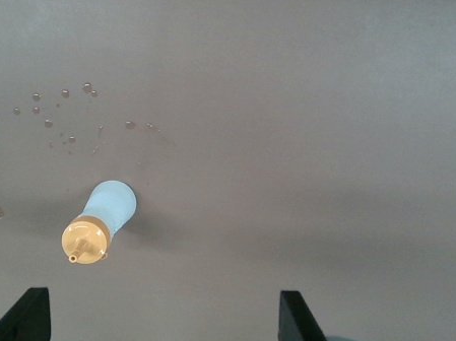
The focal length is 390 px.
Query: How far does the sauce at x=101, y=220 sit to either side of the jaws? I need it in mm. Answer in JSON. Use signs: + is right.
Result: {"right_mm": -95}
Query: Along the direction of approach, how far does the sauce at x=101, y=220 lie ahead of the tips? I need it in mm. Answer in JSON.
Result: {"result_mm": 298}
